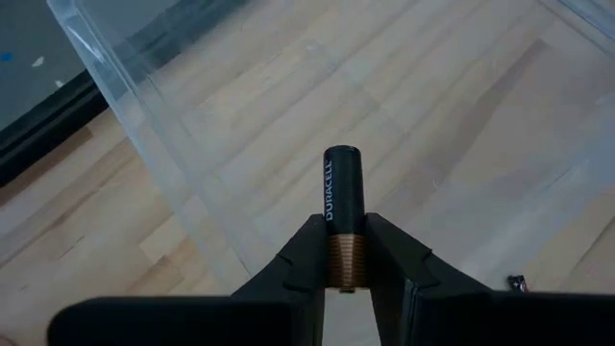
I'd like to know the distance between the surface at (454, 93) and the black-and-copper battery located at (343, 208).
9.4 in
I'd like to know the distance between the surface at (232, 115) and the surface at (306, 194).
4.1 in
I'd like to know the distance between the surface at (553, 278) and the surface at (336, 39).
10.9 in
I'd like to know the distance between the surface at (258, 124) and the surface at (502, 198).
8.6 in
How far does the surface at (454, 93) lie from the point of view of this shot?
11.3 in
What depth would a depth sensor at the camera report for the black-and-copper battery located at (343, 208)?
4.0 in
